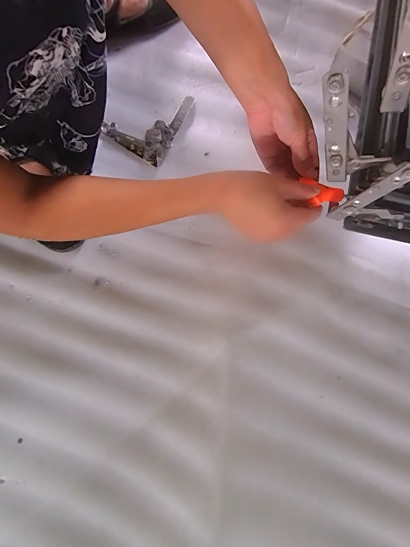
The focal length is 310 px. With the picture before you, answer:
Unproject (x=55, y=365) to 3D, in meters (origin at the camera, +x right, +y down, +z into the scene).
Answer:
(-0.217, 0.133, 0.455)

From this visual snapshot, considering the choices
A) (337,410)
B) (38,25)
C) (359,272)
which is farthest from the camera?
(359,272)

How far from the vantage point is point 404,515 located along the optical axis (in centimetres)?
39.6

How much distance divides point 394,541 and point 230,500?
22.7 centimetres

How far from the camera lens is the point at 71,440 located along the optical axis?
0.425 m

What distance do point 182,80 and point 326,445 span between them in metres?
0.616

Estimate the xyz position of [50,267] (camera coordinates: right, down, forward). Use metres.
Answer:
(-0.235, -0.010, 0.478)

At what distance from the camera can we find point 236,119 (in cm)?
53.3

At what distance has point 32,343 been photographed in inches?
18.08

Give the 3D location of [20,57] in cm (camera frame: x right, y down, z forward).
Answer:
(-9.4, -11.0, 16.0)

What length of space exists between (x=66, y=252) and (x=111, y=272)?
74 millimetres

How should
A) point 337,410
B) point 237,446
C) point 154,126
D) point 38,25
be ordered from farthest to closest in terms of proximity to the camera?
point 154,126, point 337,410, point 237,446, point 38,25

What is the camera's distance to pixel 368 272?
466mm

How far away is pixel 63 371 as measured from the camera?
17.82 inches

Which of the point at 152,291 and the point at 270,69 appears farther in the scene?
the point at 152,291

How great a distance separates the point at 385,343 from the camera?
0.443m

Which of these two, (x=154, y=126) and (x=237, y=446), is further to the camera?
(x=154, y=126)

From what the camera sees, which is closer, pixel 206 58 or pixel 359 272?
pixel 359 272

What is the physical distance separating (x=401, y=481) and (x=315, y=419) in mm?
132

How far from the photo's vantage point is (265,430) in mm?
390

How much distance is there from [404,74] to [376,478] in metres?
0.452

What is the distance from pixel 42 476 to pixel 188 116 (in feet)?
1.904

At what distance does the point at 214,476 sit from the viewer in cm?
35.6
